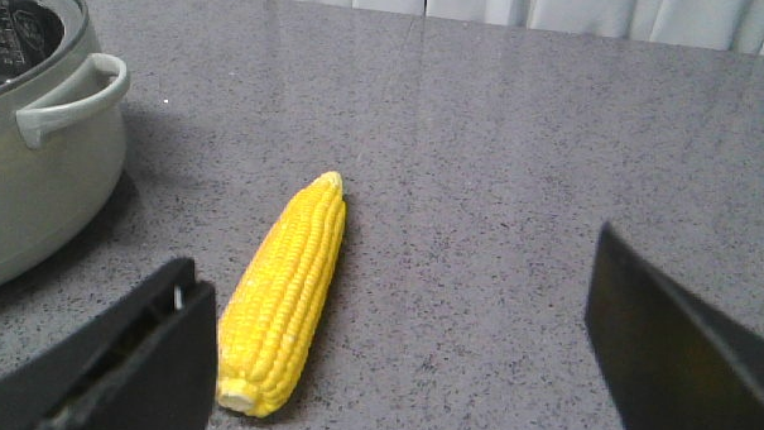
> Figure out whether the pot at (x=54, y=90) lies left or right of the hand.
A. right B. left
B
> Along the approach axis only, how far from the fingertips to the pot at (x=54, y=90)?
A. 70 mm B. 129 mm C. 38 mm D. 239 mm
D
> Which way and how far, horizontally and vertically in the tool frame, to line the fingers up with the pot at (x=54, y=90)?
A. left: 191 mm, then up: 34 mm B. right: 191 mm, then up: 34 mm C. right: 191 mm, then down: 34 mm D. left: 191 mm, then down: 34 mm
D
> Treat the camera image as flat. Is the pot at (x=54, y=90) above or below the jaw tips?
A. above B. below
A
